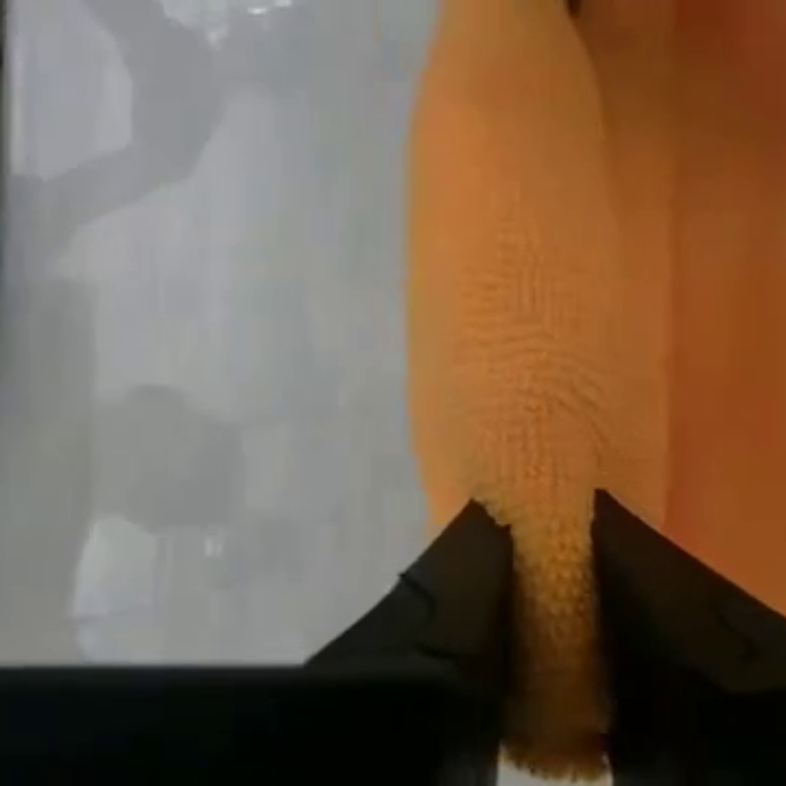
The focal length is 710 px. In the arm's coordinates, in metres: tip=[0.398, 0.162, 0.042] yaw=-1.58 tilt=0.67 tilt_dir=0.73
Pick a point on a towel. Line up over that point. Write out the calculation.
Towel: at (531, 446)
Spot straight below the gripper: (623, 507)
Offset right in the picture ~ 0.005 m, after correcting for the viewing angle (in raw pixels, the point is left of the landing spot)
Offset up in the picture ~ 0.010 m
Picture right, in the arm's axes = (cos(yaw), sin(yaw)) = (cos(-1.58), sin(-1.58)) = (-0.009, -1.000)
Picture up, in the arm's axes = (-sin(yaw), cos(yaw)) = (1.000, -0.009)
Move = offset right * picture right + offset up * picture up = 0.005 * (-0.009, -1.000) + 0.010 * (1.000, -0.009) = (0.010, -0.005) m
New position = tip + move = (0.398, 0.162) + (0.010, -0.005) = (0.408, 0.157) m
Distance to move = sqrt(0.010**2 + (-0.005)**2) = 0.011 m
Lined up already (within 0.02 m)? 0.011 < 0.02, so yes
